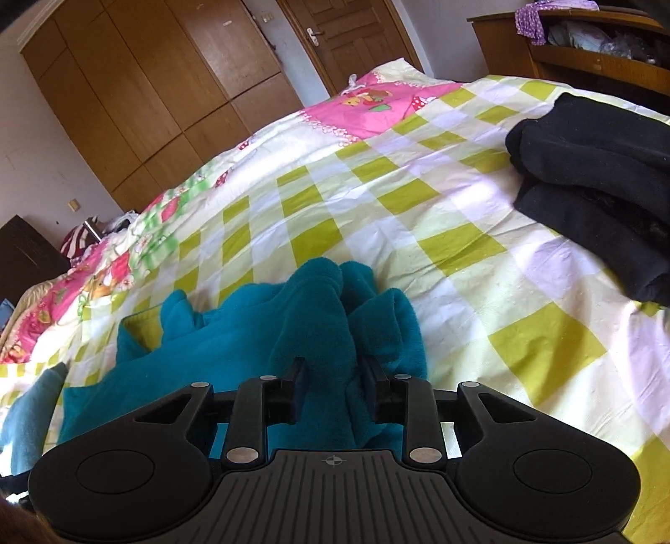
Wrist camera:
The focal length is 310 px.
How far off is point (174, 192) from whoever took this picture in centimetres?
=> The depth is 92.5cm.
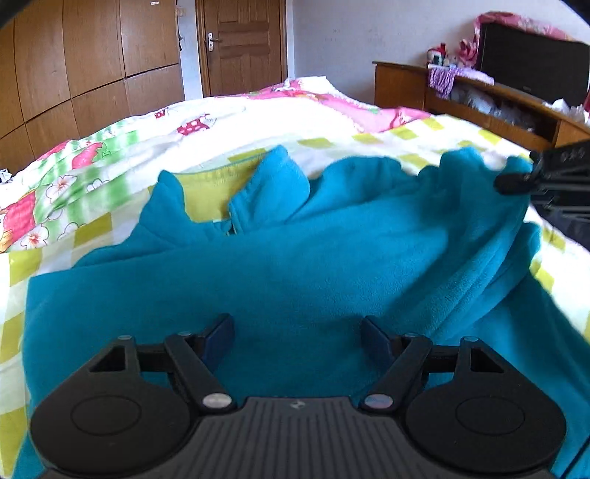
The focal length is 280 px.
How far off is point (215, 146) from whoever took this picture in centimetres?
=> The depth is 36.2cm.
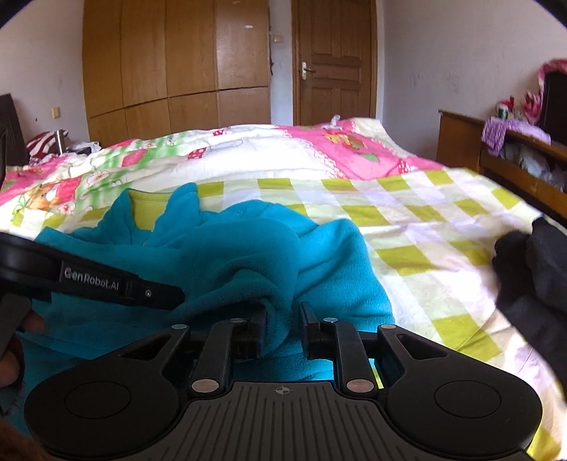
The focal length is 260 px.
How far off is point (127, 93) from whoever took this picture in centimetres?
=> The depth is 162.4cm.
